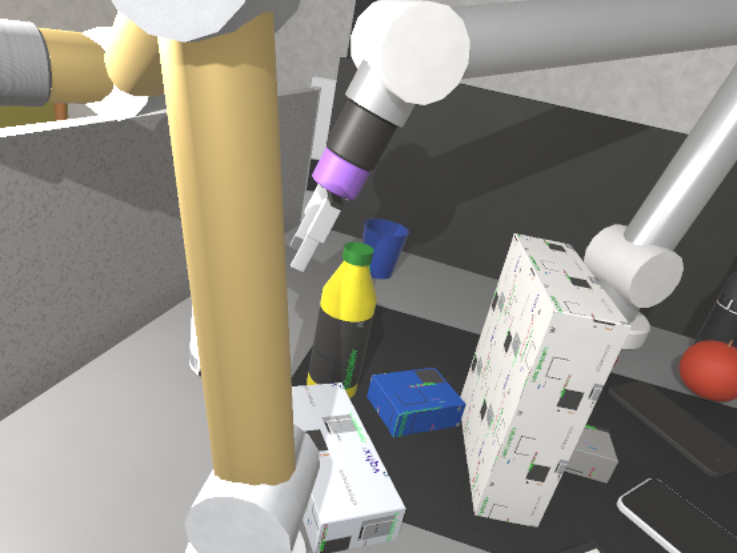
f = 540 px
1. which one closer to camera, the box at column 415, row 401 or the spot at pixel column 240, row 485? Format: JSON
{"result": "spot at pixel column 240, row 485"}
2. Which of these is closer to the viewer: the cup at column 384, row 245 or the bottle at column 344, row 321? Format: JSON
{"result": "bottle"}
3. Depth estimate for the spot at pixel column 283, row 416, please. In centimeters, please. Format: JSON
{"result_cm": 31.1}
4. Nearer to camera: the spot at pixel column 691, row 243, or the spot at pixel column 320, row 389? Format: JSON
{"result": "spot at pixel column 320, row 389"}
5. How far into the scene is the spot at pixel column 492, row 517, counting from the camera in centimeters? Format: JSON
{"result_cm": 48.8}
